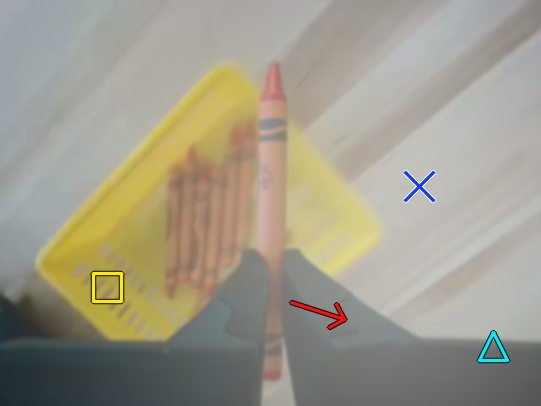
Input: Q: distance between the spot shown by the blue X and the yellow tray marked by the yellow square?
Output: Around 20.3 centimeters, point to point.
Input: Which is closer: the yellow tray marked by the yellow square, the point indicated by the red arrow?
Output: The point indicated by the red arrow is nearer.
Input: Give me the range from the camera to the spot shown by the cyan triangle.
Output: Somewhere near 3.7 centimeters.
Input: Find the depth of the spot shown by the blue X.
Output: Estimated at 23.4 centimeters.
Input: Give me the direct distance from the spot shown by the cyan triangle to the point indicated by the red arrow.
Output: Just about 3.1 centimeters.
